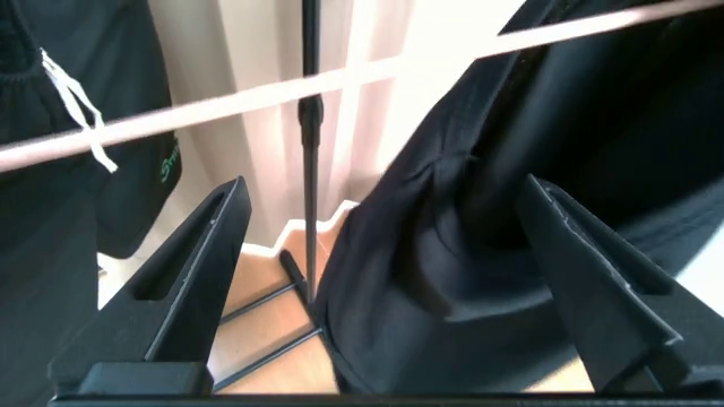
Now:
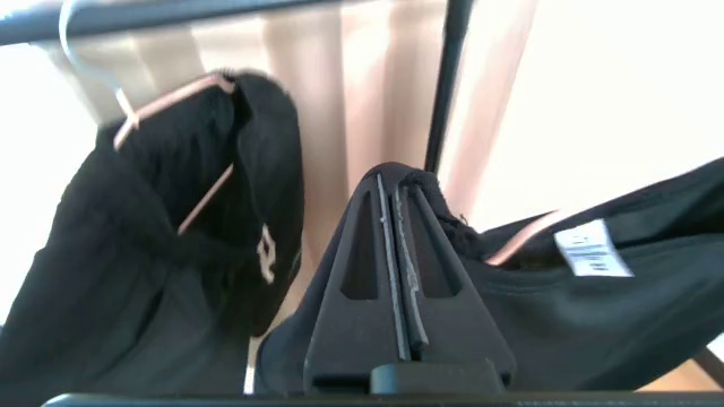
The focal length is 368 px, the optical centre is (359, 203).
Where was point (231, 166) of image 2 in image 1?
out of view
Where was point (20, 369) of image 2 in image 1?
out of view
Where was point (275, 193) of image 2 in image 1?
[85, 29]
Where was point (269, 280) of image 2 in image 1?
[111, 171]
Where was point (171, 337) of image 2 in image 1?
out of view
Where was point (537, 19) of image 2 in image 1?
out of view
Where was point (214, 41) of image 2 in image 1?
out of view
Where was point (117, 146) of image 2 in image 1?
out of view
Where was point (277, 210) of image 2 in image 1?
[99, 62]
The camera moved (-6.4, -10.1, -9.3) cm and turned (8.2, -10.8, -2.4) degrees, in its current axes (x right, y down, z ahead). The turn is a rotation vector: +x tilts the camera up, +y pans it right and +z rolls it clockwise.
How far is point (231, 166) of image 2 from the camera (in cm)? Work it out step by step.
In image 1: out of view, so can't triangulate
Depth by eye ≈ 44.3 cm
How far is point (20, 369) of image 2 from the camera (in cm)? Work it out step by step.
In image 1: out of view, so can't triangulate
Depth by eye ≈ 24.5 cm
